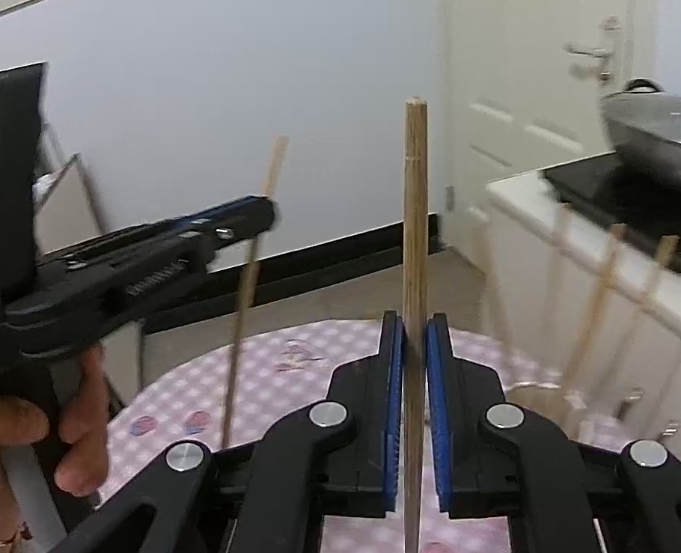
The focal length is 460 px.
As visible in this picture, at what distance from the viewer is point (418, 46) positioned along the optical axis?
1.580 m

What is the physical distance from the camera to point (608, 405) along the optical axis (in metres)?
0.541

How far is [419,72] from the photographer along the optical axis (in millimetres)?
1637

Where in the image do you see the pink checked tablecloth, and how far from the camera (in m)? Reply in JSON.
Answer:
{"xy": [292, 375], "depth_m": 0.512}

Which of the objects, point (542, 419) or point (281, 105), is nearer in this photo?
point (542, 419)

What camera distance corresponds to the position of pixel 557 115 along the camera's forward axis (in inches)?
43.76

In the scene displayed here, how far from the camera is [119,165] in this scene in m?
1.509

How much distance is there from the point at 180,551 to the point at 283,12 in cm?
164.6

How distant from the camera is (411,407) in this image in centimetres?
12.3

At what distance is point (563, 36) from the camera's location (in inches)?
38.30

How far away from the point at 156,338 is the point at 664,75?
1856 mm

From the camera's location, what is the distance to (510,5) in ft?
3.670

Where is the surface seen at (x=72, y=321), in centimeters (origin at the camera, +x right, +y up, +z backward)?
(-8.5, -1.7, -12.8)

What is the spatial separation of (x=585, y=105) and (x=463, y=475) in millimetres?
1188

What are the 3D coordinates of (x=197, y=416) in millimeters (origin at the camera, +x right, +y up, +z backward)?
(-157, -154, -473)

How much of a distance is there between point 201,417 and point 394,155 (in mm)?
1515

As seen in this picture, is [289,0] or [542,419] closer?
[542,419]

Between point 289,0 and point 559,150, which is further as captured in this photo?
point 289,0
